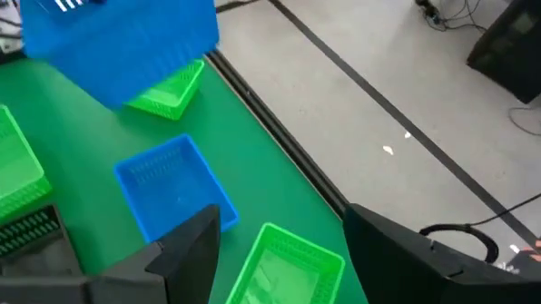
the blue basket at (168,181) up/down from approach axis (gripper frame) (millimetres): down 124
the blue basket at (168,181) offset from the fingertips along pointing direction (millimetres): 313
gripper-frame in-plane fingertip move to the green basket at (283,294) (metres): right 0.029 / down 0.242
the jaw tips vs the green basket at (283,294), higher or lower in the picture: higher
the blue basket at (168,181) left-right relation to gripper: left
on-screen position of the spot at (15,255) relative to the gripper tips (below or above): below
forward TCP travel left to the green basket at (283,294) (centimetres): 20.9
